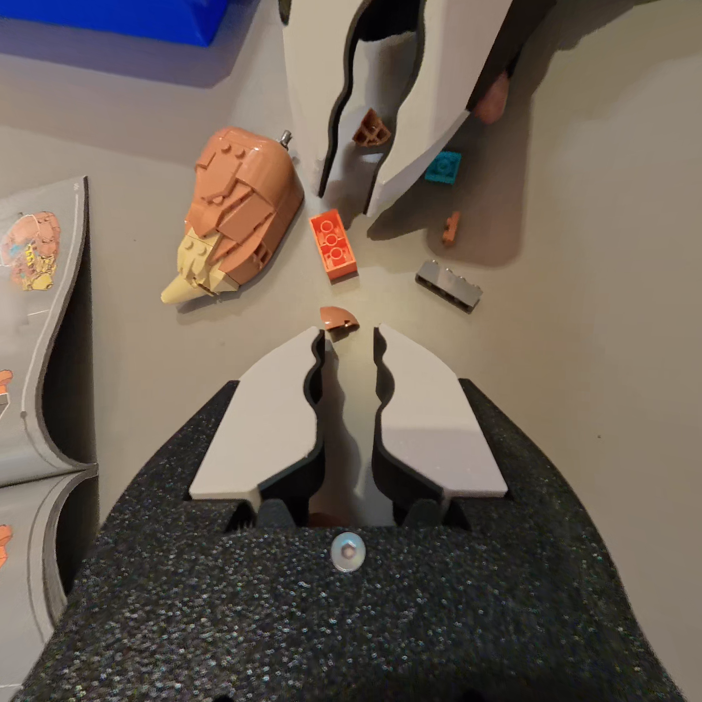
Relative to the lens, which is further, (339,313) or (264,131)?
(264,131)

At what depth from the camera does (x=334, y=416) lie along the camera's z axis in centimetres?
14.8

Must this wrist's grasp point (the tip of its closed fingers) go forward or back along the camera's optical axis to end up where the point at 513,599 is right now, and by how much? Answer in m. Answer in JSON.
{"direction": "back", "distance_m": 0.100}

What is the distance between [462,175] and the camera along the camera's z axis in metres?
0.16

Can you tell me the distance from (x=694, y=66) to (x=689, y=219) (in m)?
0.09

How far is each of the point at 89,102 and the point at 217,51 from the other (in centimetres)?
9.3

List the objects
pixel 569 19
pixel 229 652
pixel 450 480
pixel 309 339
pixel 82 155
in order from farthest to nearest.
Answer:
pixel 82 155 → pixel 569 19 → pixel 309 339 → pixel 450 480 → pixel 229 652

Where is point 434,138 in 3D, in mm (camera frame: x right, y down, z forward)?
(33, -85, 118)

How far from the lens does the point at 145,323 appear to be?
168mm

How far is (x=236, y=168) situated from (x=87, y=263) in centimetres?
11.8

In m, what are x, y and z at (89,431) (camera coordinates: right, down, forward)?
(-0.142, 0.044, 0.161)

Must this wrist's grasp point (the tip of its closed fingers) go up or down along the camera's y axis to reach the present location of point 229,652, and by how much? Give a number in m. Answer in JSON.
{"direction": "down", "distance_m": 0.050}

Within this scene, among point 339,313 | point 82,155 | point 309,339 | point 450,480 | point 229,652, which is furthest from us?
point 82,155

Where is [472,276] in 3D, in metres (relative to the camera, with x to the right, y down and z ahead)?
(0.063, -0.039, 0.152)

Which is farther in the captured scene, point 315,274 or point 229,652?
point 315,274

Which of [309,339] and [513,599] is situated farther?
[309,339]

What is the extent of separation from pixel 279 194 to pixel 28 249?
0.16 metres

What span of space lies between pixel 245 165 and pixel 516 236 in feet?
0.45

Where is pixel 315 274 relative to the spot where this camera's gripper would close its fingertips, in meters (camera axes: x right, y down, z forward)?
(-0.019, -0.032, 0.017)

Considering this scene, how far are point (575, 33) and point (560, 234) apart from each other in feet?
0.41

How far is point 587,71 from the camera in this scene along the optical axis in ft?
0.53

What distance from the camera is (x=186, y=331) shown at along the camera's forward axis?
164 mm

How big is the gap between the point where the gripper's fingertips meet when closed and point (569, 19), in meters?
0.22

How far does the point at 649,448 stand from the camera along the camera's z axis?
13.0 cm

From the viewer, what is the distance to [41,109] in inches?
7.94

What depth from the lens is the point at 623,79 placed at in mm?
159

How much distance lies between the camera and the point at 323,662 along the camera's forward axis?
3.9cm
